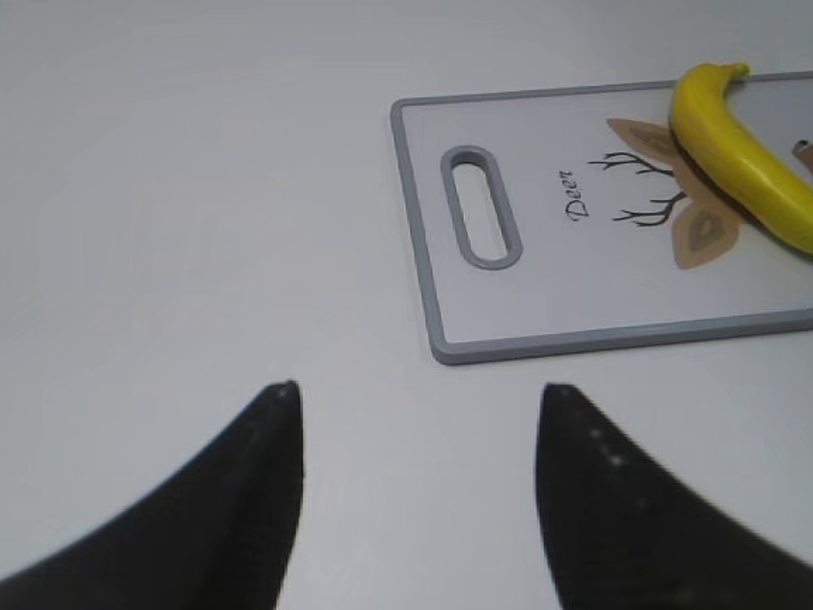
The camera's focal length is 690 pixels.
Which way should the end effector shift to line up with the banana, left or right?
Answer:
right
Tool tip moves 0.19m along its heading. Still short of the banana afterwards? (yes/no)
Answer:
yes
